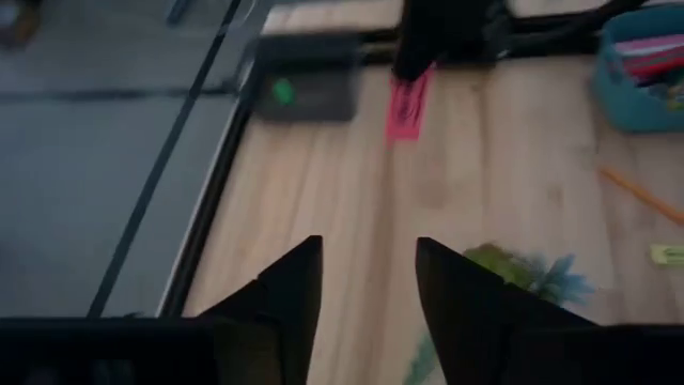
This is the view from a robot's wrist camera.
A string stretched from the spot at x=135, y=123 to the spot at x=175, y=96 would measure 0.27 m.
Along the camera's viewing axis, the spot at x=29, y=156 is 2.03 m out.
Checking the spot at x=135, y=123 against the spot at x=409, y=162, the farther from the camera turns out to be the spot at x=135, y=123.
In camera coordinates, the spot at x=175, y=96 has a depth of 2.01 m.
The range from the camera to the spot at x=37, y=215 is 1.78 m.
Relative to the camera, the spot at x=37, y=63 sits at a depth of 2.51 m.
Judging by eye, the spot at x=68, y=50 is 2.50 m from the camera.
